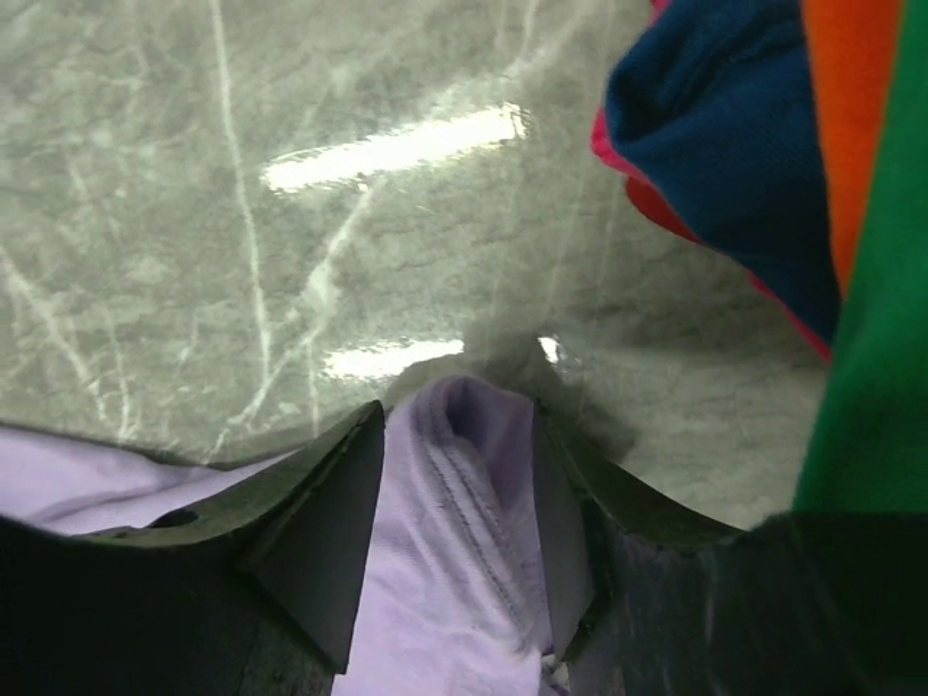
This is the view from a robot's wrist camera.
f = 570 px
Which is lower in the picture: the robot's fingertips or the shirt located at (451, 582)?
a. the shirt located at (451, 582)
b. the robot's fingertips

a. the shirt located at (451, 582)

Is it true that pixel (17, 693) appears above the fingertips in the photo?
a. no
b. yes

a. no

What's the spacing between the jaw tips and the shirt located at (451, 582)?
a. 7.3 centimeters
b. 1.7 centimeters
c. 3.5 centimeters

a. 7.3 centimeters

